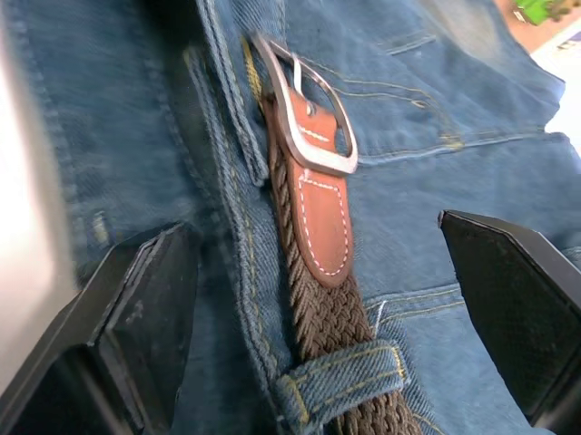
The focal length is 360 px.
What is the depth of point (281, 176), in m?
0.099
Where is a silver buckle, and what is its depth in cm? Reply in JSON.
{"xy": [313, 158], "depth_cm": 10.2}
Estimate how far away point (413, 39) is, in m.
0.246
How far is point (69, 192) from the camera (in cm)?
9.1
